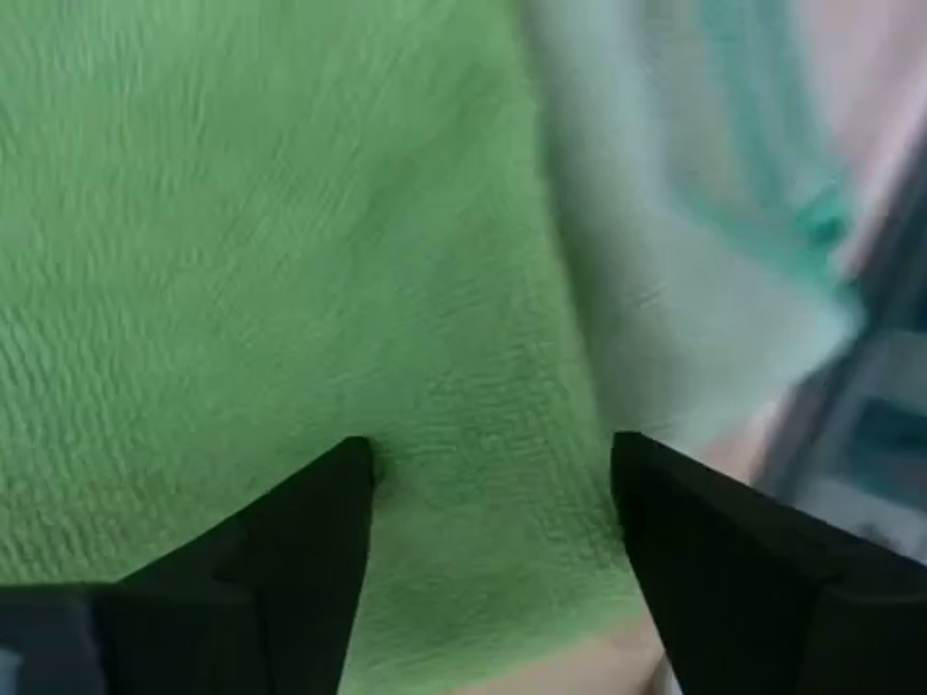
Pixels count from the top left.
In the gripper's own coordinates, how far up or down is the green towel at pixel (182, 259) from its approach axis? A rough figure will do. up by 3cm
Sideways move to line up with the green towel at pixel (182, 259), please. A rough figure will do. left by 5cm
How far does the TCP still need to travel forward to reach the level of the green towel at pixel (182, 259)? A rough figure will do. 1cm
